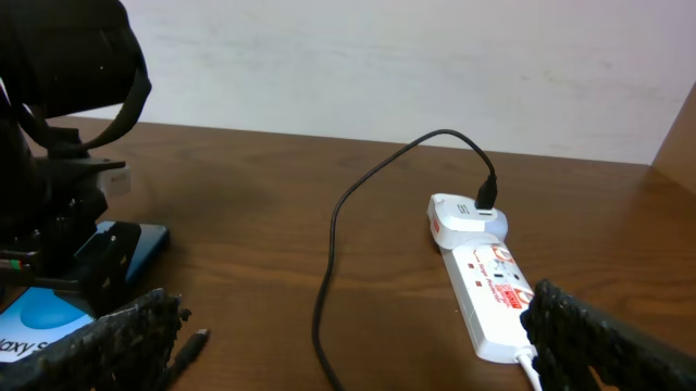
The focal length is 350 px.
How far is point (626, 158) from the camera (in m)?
0.608
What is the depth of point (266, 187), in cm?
45.6
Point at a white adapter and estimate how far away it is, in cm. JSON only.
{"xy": [468, 228], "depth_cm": 34.3}
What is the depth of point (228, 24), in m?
0.517
